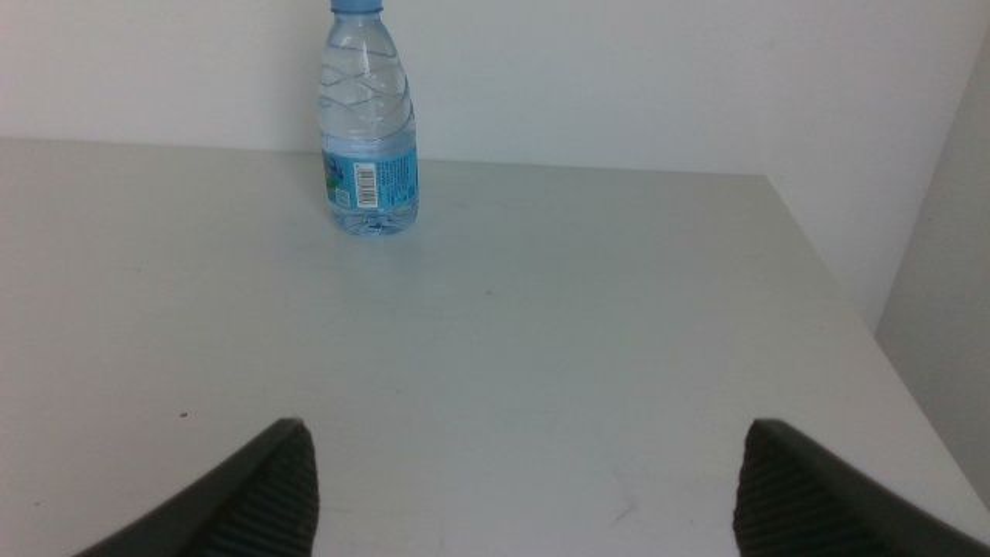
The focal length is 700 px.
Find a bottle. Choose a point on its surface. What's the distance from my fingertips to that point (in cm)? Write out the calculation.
Where the fingertips would meet: pixel (528, 470), depth ≈ 11.9 cm
Bottle: pixel (365, 102), depth ≈ 47.2 cm
Ahead = object depth - fingertip depth = 47.2 - 11.9 = 35.3 cm
Right of the fingertips ≈ -8.8 cm
Down from the fingertips ≈ -15.3 cm
Straight-line distance = √(ahead² + right² + down²) = √(35.3² + (-8.8)² + (-15.3)²) = 39.5 cm
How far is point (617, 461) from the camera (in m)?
0.329
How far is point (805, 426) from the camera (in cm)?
35.5
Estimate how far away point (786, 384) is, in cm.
38.4
